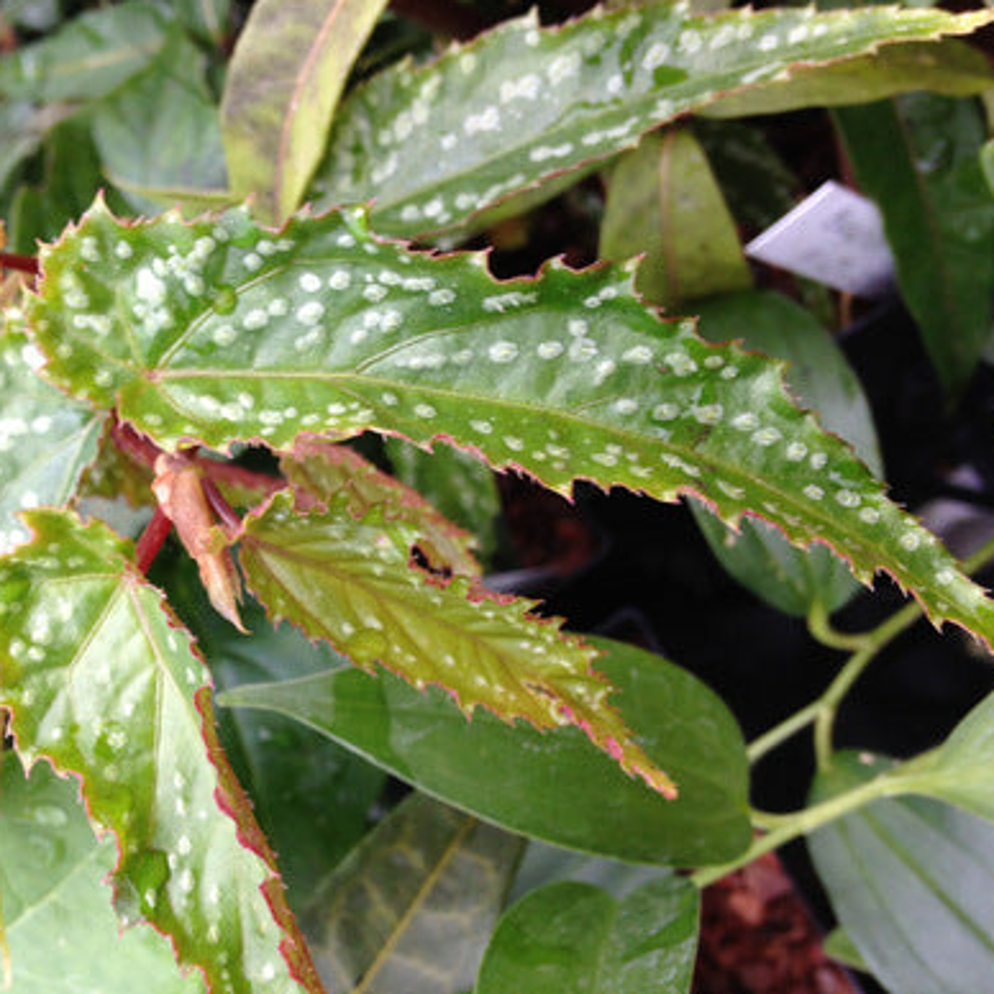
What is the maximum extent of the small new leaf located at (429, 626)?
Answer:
around 63 millimeters
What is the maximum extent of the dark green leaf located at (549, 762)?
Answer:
around 82 millimeters
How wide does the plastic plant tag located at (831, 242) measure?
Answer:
around 18 millimeters
